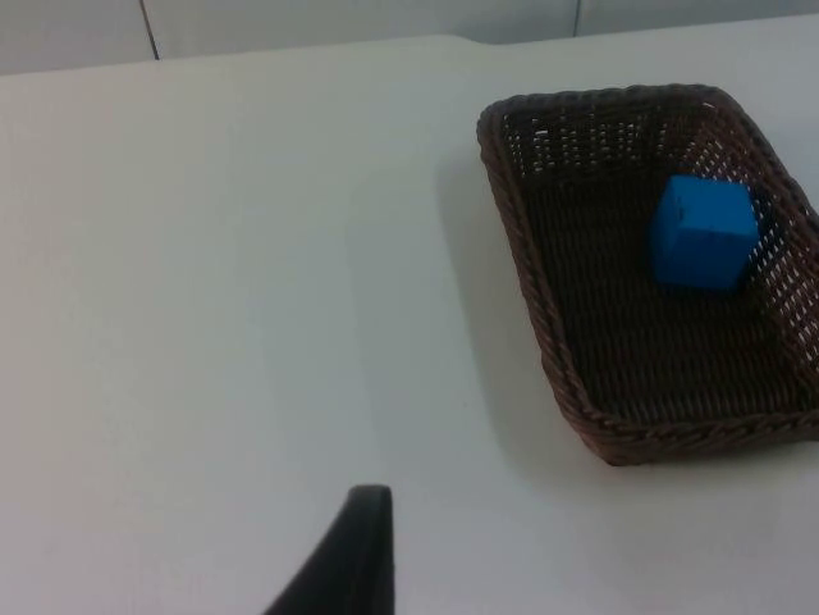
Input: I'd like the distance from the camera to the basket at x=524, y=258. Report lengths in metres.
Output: 0.458 metres
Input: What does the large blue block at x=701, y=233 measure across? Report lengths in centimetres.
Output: 7.3 centimetres
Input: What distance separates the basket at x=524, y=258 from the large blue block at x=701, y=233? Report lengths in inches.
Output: 4.6 inches
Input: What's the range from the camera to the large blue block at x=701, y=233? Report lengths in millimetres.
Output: 484 millimetres
